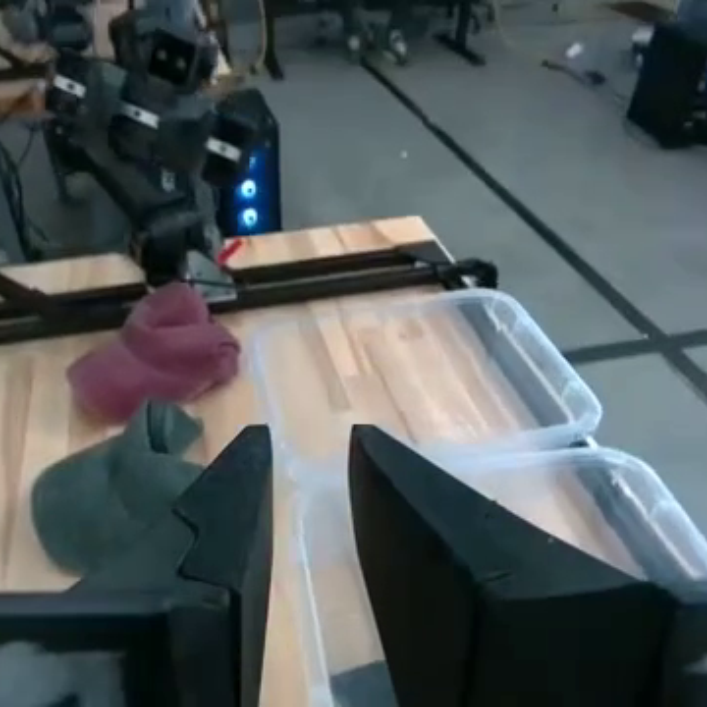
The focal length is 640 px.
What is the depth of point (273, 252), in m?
0.927
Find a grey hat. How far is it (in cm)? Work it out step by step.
Position in the image: (105, 491)
Edges: (39, 538), (201, 433)
Apparent size = sqrt((201 - 39)^2 + (538 - 433)^2) = 193 px
Physical size: about 17.0 cm
Distance from the camera = focal length * physical size / apparent size = 640 * 17.0 / 193 = 56.4 cm
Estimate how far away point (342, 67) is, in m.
4.126
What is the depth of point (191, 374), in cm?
69.7
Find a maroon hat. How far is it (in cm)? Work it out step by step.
Position in the image: (171, 356)
Edges: (122, 328), (181, 401)
Apparent size = sqrt((181 - 122)^2 + (401 - 328)^2) = 94 px
Physical size: about 10.6 cm
Distance from the camera = focal length * physical size / apparent size = 640 * 10.6 / 94 = 72.2 cm
